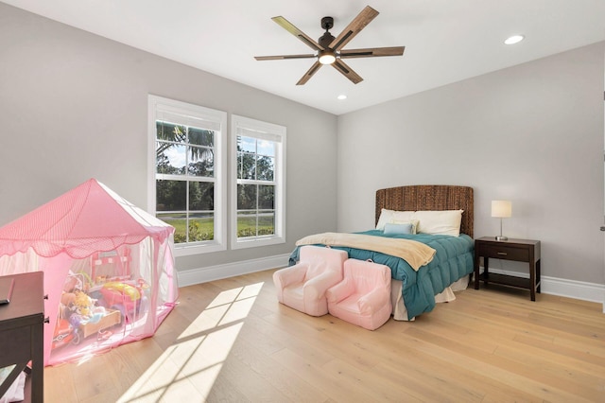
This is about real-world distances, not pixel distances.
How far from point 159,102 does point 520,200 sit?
183 inches

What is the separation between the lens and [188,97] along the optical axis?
3676 mm

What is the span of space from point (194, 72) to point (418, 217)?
3704mm

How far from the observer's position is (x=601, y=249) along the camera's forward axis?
308 cm

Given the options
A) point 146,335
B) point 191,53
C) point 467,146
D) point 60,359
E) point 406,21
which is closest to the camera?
point 60,359

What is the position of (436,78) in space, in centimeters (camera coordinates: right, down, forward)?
(188, -173, 397)

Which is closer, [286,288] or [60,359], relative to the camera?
[60,359]

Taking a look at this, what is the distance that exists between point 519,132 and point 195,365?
4.34 metres

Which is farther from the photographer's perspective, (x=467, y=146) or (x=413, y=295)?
(x=467, y=146)

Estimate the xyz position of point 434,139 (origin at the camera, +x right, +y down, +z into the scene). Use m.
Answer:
(2.04, -0.96, 4.37)

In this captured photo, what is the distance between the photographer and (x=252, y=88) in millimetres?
4344

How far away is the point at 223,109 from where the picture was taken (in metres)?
4.01

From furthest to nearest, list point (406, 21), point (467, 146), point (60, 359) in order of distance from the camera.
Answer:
point (467, 146), point (406, 21), point (60, 359)

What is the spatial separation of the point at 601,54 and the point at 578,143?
95cm

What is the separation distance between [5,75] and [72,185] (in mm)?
1085

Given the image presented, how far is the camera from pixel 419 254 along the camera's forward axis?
2693 mm

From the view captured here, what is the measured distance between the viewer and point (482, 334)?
7.75ft

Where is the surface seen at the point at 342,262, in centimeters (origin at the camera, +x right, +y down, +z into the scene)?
(41, 63, 290)

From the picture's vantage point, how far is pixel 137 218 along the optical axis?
2.43m

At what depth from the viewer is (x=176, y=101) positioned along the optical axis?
3.54 metres

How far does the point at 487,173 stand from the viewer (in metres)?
3.86

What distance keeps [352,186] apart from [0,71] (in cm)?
480
